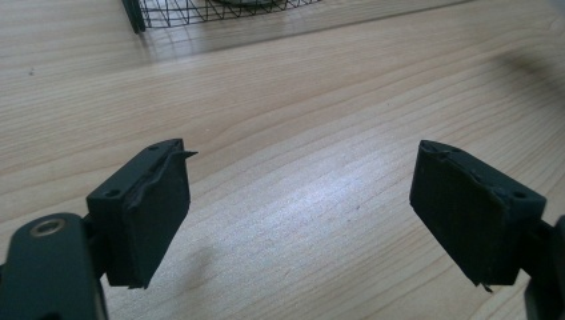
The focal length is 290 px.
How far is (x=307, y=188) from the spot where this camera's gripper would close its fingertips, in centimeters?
4.4

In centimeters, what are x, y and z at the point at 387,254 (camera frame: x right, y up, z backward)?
(5.1, -4.5, -14.0)

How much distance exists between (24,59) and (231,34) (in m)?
0.131

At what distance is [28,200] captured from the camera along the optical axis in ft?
0.428

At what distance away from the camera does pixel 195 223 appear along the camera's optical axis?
135 mm

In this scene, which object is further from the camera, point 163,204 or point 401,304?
point 401,304

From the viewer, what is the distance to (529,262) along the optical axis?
67mm

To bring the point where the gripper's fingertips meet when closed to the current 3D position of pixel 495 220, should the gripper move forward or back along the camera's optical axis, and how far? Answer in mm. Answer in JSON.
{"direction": "back", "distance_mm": 43}

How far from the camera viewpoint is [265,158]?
0.527 ft

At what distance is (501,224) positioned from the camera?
67 mm

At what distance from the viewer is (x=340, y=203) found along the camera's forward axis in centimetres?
15.2

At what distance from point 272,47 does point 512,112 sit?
18.4cm

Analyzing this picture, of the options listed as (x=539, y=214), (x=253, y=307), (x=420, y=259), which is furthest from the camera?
(x=420, y=259)

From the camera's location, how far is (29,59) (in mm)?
177

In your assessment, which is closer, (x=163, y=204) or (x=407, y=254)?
(x=163, y=204)

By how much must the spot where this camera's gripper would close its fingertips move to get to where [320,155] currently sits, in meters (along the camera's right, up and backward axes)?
(0.012, 0.005, -0.055)

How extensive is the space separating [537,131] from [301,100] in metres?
0.171

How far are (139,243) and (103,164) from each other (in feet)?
0.311

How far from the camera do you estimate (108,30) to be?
201 millimetres

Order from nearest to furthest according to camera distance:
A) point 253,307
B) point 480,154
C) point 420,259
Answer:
point 253,307, point 420,259, point 480,154

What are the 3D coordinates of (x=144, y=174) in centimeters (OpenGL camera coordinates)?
(-3.7, -0.4, -7.7)

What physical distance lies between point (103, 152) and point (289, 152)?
98 mm

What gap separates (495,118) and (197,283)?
0.731ft

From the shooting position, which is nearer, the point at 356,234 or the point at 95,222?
the point at 95,222

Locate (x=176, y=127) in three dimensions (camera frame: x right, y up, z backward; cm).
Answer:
(-6.0, 1.9, -16.4)

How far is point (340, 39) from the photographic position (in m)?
0.232

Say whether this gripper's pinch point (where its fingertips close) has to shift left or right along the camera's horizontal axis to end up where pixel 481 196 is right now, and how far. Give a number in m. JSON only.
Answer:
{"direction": "right", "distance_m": 0.040}
